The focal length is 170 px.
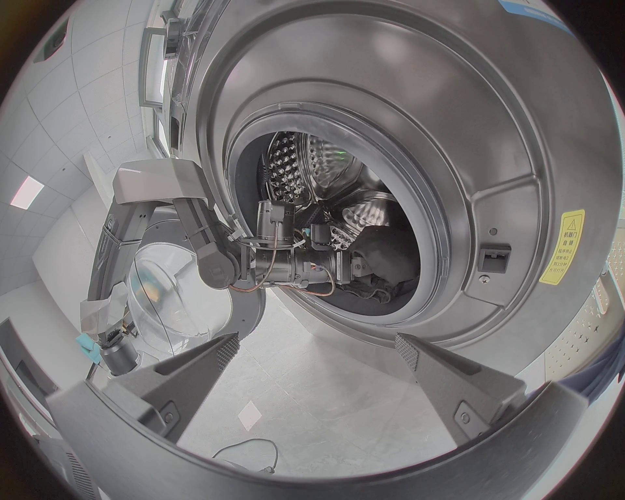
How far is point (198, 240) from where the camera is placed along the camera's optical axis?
0.19 metres

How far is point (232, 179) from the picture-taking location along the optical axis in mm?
217

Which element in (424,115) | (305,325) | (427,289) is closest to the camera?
(424,115)

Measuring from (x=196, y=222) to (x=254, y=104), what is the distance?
149mm

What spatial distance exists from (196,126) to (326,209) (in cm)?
44.3

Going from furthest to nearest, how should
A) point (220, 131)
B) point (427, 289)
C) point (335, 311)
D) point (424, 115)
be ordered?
point (335, 311), point (220, 131), point (427, 289), point (424, 115)

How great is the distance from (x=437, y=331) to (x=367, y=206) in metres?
0.37

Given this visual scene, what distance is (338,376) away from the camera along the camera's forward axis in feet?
1.51

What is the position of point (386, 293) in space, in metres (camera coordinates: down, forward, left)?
(0.071, 0.254, -0.118)

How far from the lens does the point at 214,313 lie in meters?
0.39

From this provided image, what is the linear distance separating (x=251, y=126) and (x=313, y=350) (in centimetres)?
67.5

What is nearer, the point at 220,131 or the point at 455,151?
the point at 455,151

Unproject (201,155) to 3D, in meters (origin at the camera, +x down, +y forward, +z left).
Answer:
(-0.157, 0.226, 0.187)

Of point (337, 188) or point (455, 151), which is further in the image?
point (337, 188)

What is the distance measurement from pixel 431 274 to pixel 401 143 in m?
0.10

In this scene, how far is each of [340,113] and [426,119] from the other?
50 mm

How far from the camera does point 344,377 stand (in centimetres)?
45.1

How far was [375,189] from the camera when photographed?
404 millimetres

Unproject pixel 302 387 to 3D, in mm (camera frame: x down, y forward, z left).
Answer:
(470, 472, 35)

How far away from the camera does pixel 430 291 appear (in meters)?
0.13

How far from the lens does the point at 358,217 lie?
1.682 feet

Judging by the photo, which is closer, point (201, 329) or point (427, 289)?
point (427, 289)

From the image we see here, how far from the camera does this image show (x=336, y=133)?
9.6cm
